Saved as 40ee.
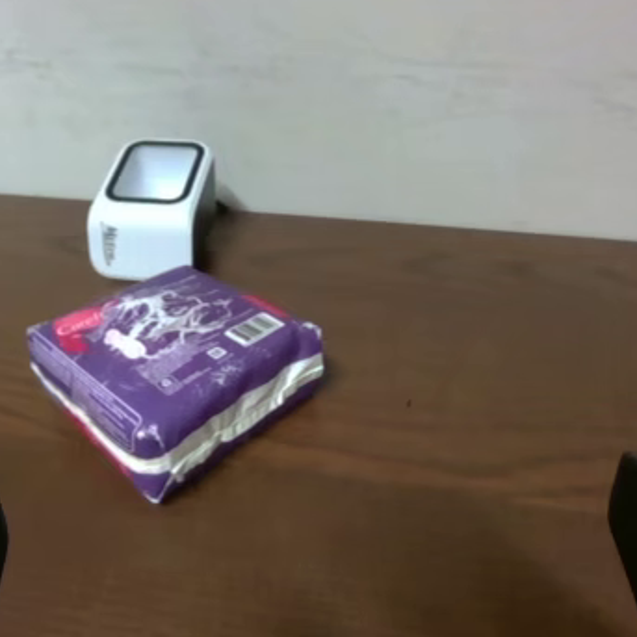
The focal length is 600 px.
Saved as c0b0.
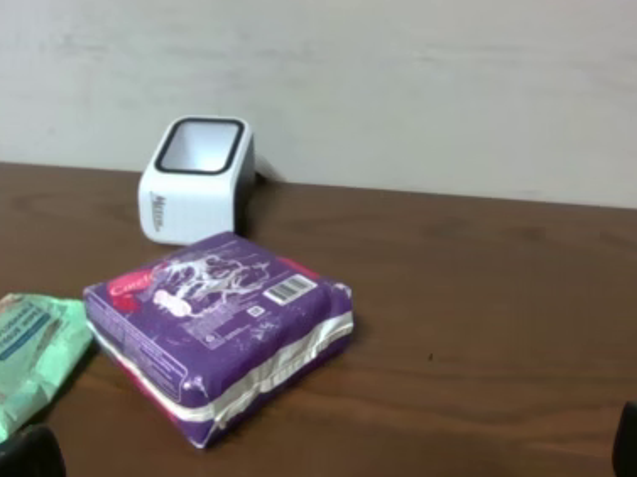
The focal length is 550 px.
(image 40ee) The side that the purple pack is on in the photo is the left.
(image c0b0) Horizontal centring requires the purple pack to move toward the right.
